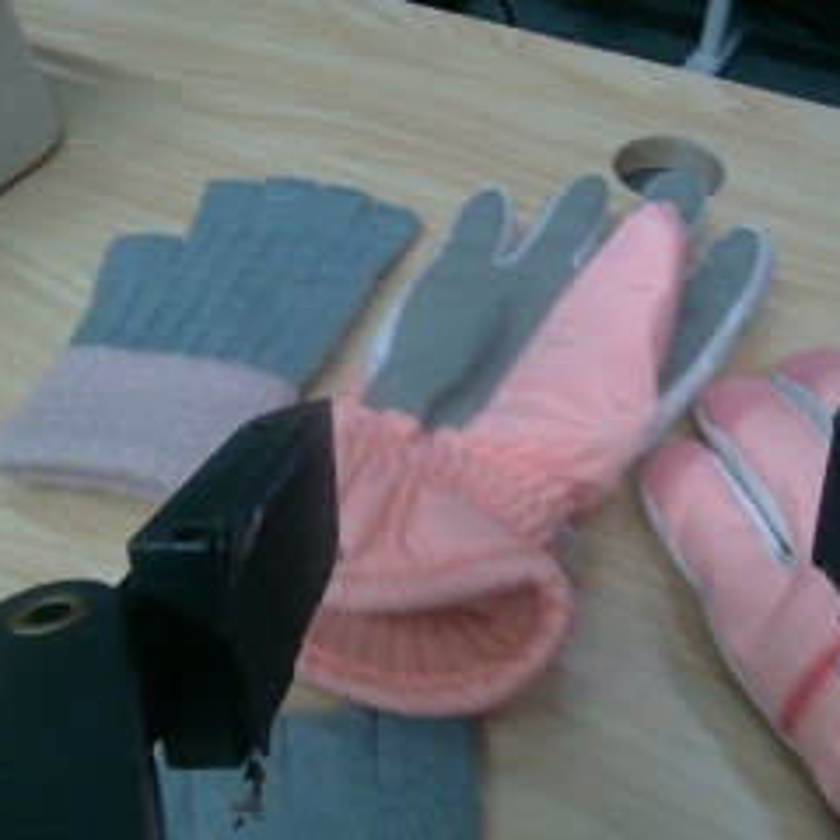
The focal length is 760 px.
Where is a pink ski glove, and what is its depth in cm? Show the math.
Pixel: (495, 428)
Edges: (349, 694), (620, 224)
Size in the image = sqrt((620 - 349)**2 + (694 - 224)**2) = 543 px
Physical size ~ 15.3 cm
Distance from the camera = focal length * physical size / size in the image = 760 * 15.3 / 543 = 21.4 cm
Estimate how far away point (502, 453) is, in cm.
20.1
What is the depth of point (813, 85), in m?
1.50
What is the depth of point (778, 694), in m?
0.18
